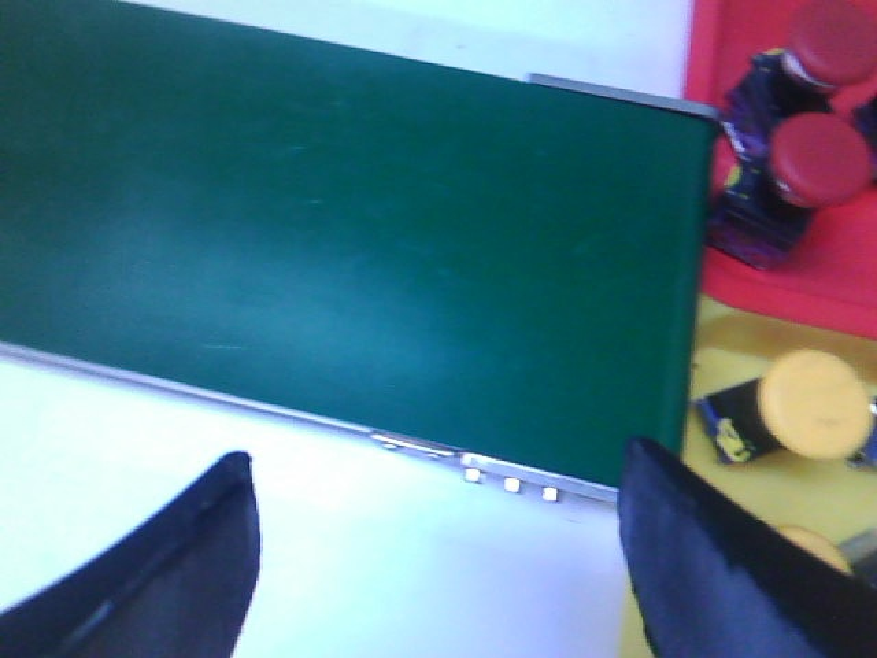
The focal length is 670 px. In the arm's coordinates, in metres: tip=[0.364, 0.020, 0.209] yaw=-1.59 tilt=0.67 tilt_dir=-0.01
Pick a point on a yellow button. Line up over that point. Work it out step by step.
Yellow button: at (814, 403)
Where the gripper would land: (452, 517)
Error right in the image ~ 0.126 m
Error up in the image ~ 0.035 m
Image right, in the arm's axes = (cos(yaw), sin(yaw)) = (cos(-1.59), sin(-1.59)) = (-0.019, -1.000)
Image up, in the arm's axes = (-sin(yaw), cos(yaw)) = (1.000, -0.019)
Move = error right * image right + error up * image up = 0.126 * (-0.019, -1.000) + 0.035 * (1.000, -0.019) = (0.033, -0.127) m
Goal = tip + move = (0.364, 0.020) + (0.033, -0.127) = (0.397, -0.107) m
Length of the move = sqrt(0.033**2 + (-0.127)**2) = 0.131 m
Lined up to begin with (within 0.02 m)? 0.131 >= 0.02, so no
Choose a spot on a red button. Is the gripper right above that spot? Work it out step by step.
Red button: at (820, 156)
Where the gripper would land: (452, 517)
Error right in the image ~ 0.142 m
Error up in the image ~ 0.128 m
Image right, in the arm's axes = (cos(yaw), sin(yaw)) = (cos(-1.59), sin(-1.59)) = (-0.019, -1.000)
Image up, in the arm's axes = (-sin(yaw), cos(yaw)) = (1.000, -0.019)
Move = error right * image right + error up * image up = 0.142 * (-0.019, -1.000) + 0.128 * (1.000, -0.019) = (0.125, -0.144) m
Goal = tip + move = (0.364, 0.020) + (0.125, -0.144) = (0.489, -0.124) m
Length of the move = sqrt(0.125**2 + (-0.144)**2) = 0.191 m
Lined up (within 0.02 m)? 0.191 >= 0.02, so no
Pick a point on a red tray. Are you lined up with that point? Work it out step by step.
Red tray: at (824, 287)
Where the gripper would land: (452, 517)
Error right in the image ~ 0.177 m
Error up in the image ~ 0.102 m
Image right, in the arm's axes = (cos(yaw), sin(yaw)) = (cos(-1.59), sin(-1.59)) = (-0.019, -1.000)
Image up, in the arm's axes = (-sin(yaw), cos(yaw)) = (1.000, -0.019)
Move = error right * image right + error up * image up = 0.177 * (-0.019, -1.000) + 0.102 * (1.000, -0.019) = (0.099, -0.179) m
Goal = tip + move = (0.364, 0.020) + (0.099, -0.179) = (0.463, -0.159) m
Length of the move = sqrt(0.099**2 + (-0.179)**2) = 0.205 m
Lined up (within 0.02 m)? 0.205 >= 0.02, so no
